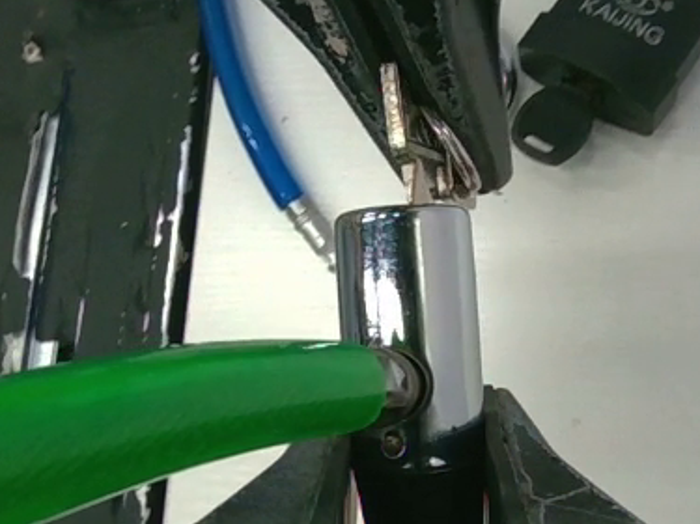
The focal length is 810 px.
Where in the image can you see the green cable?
(19,442)

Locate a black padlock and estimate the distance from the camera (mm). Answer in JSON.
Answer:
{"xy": [616, 32], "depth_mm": 274}

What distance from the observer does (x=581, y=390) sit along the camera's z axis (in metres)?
0.271

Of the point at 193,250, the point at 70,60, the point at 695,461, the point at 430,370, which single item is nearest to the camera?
the point at 430,370

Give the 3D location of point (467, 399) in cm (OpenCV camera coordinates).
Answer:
(1.7, 2.0, 11.6)

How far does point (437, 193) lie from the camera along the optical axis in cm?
13.1

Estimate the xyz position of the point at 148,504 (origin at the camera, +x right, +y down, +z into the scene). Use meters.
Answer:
(-0.075, 0.092, 0.307)

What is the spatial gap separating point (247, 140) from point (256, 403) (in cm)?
25.4

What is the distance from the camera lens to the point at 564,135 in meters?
0.279

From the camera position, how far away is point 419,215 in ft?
0.384

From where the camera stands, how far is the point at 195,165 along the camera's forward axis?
342 mm

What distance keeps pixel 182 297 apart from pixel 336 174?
0.257 feet

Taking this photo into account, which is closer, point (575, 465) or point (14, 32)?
point (575, 465)

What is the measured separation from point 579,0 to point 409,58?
19.1cm

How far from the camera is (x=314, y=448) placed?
11.0cm

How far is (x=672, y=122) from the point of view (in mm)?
287

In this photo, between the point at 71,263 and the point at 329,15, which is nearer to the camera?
the point at 329,15

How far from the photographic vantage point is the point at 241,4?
14.00 inches

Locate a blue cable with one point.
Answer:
[239, 88]

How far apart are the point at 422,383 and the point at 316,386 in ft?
0.103
